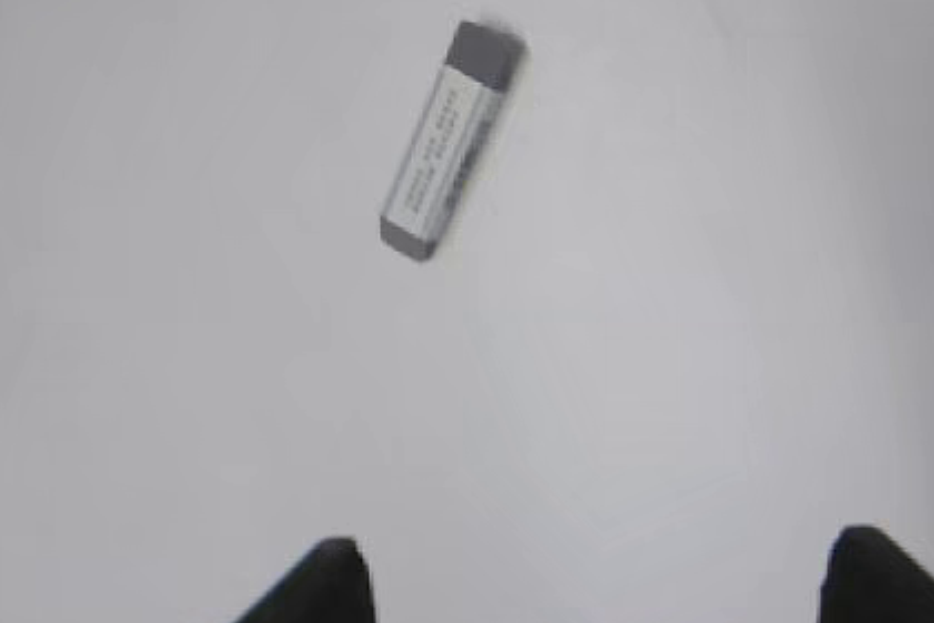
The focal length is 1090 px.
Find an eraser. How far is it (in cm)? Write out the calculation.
Pixel: (474, 78)
Opposite edges: (402, 249), (495, 29)
Size in the image = sqrt((495 - 402)^2 + (249 - 29)^2) = 239 px
Physical size: about 6.1 cm
Distance from the camera = focal length * physical size / size in the image = 1090 * 6.1 / 239 = 27.8 cm
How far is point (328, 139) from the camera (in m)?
0.293
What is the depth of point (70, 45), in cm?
30.7
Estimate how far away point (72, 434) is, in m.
0.335
